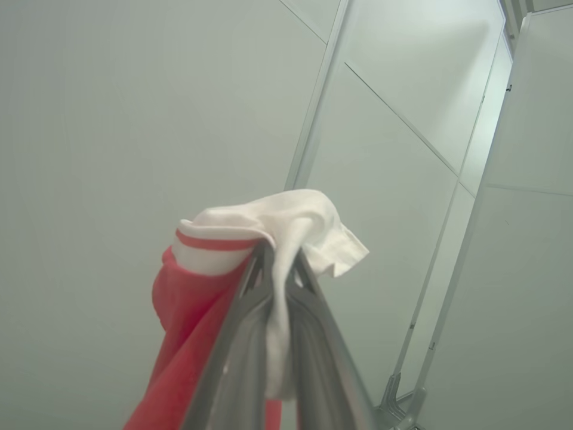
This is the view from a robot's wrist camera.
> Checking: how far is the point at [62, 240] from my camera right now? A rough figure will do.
45 centimeters, roughly.
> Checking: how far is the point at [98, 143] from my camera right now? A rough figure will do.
45 centimeters, roughly.
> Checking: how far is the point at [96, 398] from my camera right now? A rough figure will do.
52 centimeters, roughly.
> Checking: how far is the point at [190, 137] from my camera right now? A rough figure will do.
55 centimeters, roughly.
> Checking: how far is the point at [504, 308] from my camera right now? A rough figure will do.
83 centimeters, roughly.
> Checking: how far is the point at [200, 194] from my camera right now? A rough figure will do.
58 centimeters, roughly.
